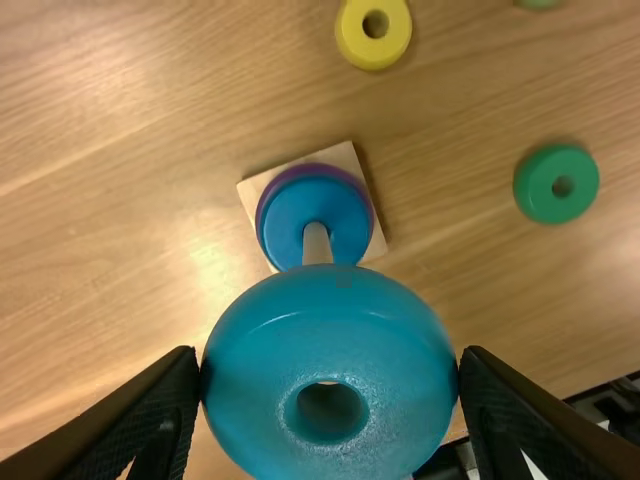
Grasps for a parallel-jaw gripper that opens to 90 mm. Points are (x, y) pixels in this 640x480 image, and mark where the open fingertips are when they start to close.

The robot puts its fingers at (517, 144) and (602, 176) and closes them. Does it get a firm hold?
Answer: Yes

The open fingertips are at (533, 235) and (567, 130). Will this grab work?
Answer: Yes

